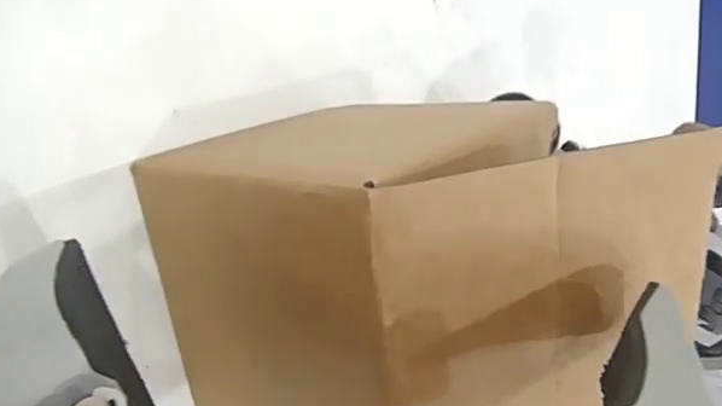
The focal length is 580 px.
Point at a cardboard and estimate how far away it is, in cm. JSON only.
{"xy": [401, 300], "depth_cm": 10.7}
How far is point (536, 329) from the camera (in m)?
0.126
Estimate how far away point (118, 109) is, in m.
0.143
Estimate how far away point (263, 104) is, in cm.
17.8
